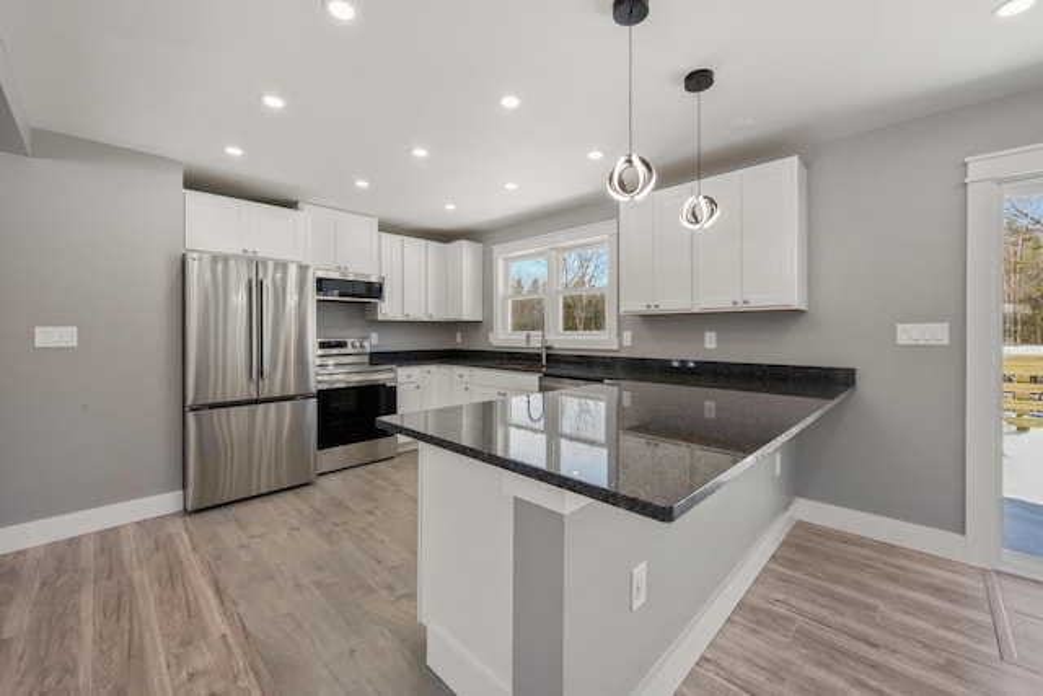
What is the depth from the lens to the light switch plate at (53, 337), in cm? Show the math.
Edges: (33, 337), (78, 337)
Real span parallel to the image plane ~ 27.2 cm
Apparent span = 78 - 33 = 45 px
Focal length ~ 440 px
Distance = focal length * real span / apparent span = 440 * 27.2 / 45 = 266.0 cm
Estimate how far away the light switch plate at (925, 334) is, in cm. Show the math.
Edges: (895, 334), (949, 334)
Real span parallel to the image plane ~ 30.2 cm
Apparent span = 949 - 895 = 54 px
Distance = focal length * real span / apparent span = 440 * 30.2 / 54 = 246.1 cm
